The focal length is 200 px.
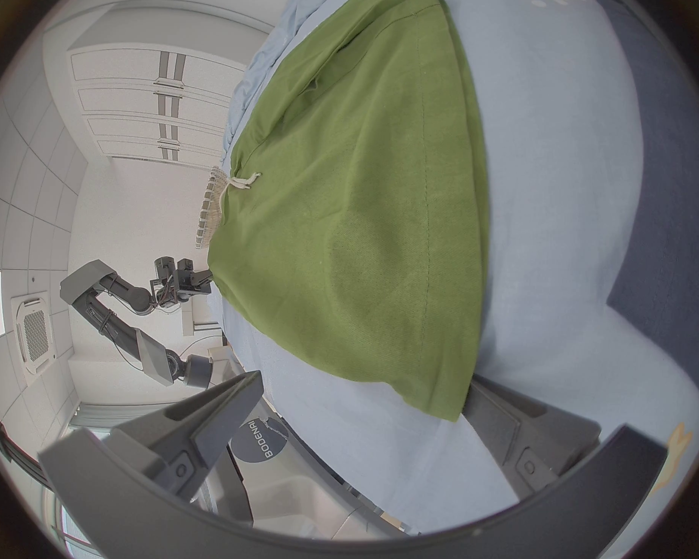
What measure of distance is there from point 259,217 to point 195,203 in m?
2.978

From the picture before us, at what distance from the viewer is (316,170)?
13.5cm

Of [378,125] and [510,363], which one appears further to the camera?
[378,125]

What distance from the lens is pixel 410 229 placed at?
0.291 feet

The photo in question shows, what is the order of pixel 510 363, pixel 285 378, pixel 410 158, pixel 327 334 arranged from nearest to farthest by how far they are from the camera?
pixel 510 363
pixel 410 158
pixel 327 334
pixel 285 378

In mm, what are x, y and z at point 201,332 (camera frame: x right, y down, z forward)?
(-2502, 901, 2779)

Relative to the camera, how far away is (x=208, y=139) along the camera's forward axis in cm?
138.0

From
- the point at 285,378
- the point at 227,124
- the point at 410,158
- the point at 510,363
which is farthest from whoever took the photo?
the point at 227,124

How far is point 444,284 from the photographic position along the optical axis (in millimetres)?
78

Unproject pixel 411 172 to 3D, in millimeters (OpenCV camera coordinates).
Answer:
(31, -53, 87)

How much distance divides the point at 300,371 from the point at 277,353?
1.98 inches

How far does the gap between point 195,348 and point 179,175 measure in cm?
270.4

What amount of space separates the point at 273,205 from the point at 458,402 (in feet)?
0.669

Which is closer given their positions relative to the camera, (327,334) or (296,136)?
(327,334)

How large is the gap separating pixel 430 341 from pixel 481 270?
0.123 ft

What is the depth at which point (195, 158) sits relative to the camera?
1629mm

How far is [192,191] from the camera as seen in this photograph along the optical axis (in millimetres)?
2017

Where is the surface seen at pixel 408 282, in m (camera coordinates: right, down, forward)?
(0.027, 0.001, 0.088)

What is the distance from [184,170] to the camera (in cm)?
177.8

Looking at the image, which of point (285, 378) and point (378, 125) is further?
point (285, 378)

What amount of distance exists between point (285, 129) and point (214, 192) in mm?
413

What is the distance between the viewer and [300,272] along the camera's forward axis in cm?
14.9

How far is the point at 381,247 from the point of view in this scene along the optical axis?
95 millimetres
